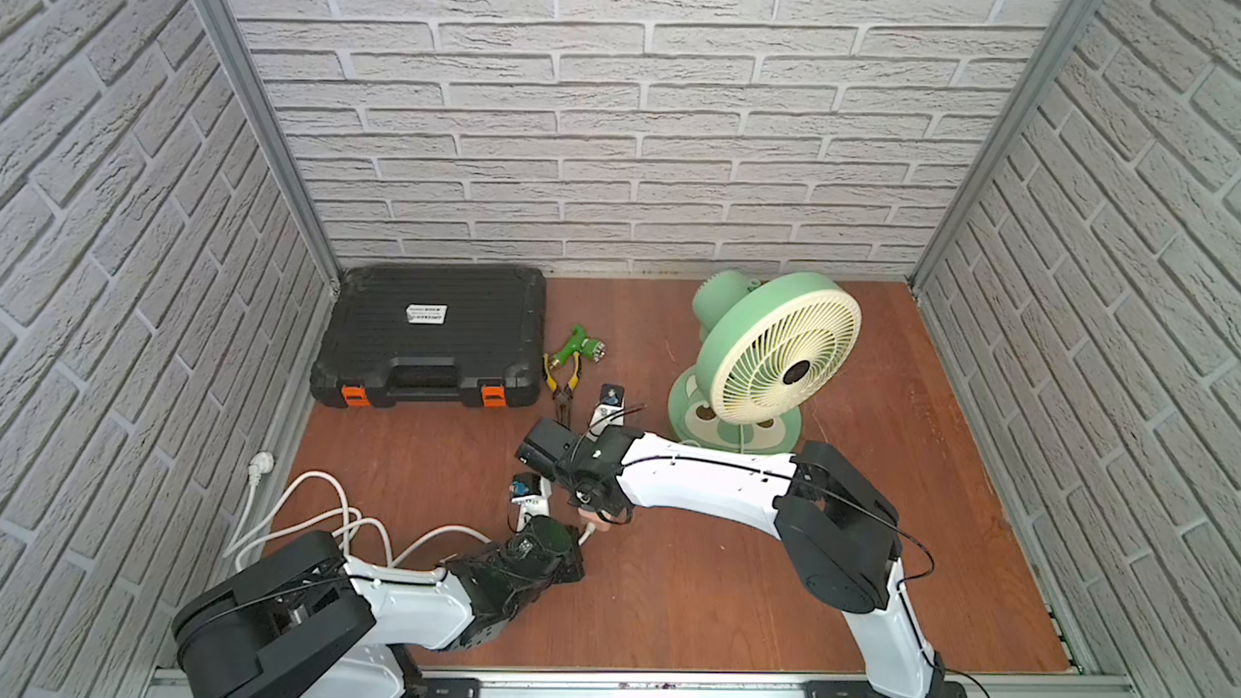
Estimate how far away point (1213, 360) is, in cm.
66.6
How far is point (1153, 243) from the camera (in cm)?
73.7
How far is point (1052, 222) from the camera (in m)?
0.91
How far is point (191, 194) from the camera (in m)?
0.83
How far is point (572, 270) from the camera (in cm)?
124.7
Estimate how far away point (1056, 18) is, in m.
0.87
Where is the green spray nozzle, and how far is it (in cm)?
(578, 340), 109.4 cm
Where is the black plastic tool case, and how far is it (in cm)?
(408, 334), 105.8 cm
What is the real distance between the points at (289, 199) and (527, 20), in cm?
52.9
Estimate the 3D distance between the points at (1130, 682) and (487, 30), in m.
1.22
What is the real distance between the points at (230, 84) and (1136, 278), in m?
1.26
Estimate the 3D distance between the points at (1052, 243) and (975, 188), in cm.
19.5
